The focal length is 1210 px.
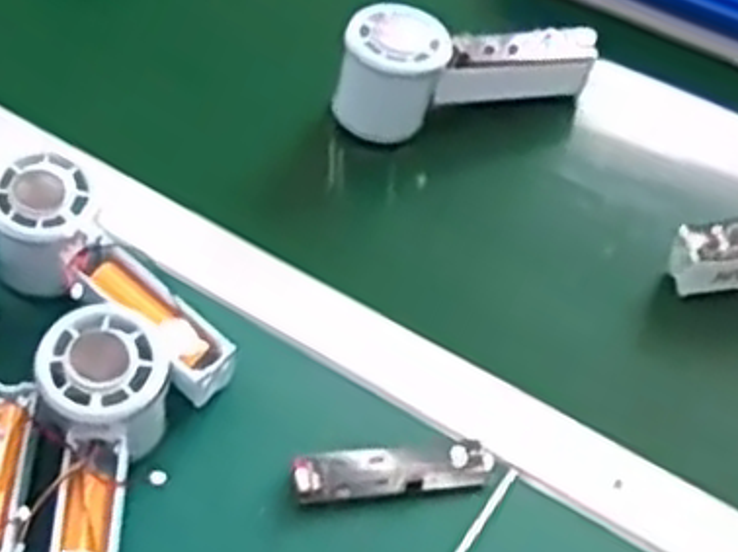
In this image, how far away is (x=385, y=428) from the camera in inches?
22.61

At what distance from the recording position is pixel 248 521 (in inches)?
21.37

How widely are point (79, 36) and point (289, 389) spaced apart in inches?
53.69

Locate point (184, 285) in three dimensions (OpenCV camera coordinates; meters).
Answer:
(-0.088, 0.005, 0.574)

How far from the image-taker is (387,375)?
0.589 m

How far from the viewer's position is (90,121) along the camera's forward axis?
1939 millimetres

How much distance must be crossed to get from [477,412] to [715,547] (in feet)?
0.395

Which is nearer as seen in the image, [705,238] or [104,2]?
[705,238]

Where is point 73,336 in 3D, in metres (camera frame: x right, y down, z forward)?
(-0.131, 0.027, 0.529)

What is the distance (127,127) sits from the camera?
77.13 inches

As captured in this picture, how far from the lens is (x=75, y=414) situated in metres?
0.512

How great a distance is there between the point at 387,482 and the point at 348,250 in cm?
21.8

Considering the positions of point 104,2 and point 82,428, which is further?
point 104,2

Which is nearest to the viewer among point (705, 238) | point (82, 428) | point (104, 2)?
point (82, 428)

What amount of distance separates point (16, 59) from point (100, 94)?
161mm

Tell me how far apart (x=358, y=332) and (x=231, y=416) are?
0.258 feet

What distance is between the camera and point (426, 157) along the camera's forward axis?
0.738 metres

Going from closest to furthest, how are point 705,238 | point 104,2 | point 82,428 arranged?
point 82,428 < point 705,238 < point 104,2

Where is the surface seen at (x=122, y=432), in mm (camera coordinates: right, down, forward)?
(-108, 68, 521)

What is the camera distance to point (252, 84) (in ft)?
6.357

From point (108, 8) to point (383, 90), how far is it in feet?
3.919

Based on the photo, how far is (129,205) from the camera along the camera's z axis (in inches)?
23.65
